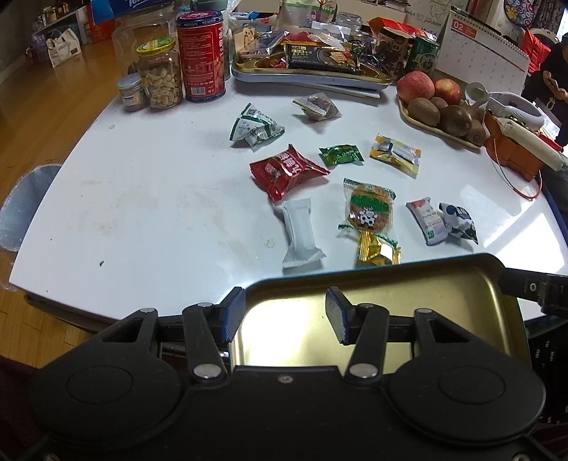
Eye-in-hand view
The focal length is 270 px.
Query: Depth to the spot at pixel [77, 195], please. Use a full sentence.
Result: The depth of the spot at pixel [77, 195] is 28.8 cm.
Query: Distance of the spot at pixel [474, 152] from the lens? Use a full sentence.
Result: In camera coordinates, the spot at pixel [474, 152] has a depth of 41.9 cm.
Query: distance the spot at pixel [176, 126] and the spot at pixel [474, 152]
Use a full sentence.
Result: From the spot at pixel [176, 126] to the spot at pixel [474, 152] it is 55.5 cm.
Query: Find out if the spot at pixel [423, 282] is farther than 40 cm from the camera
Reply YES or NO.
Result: NO
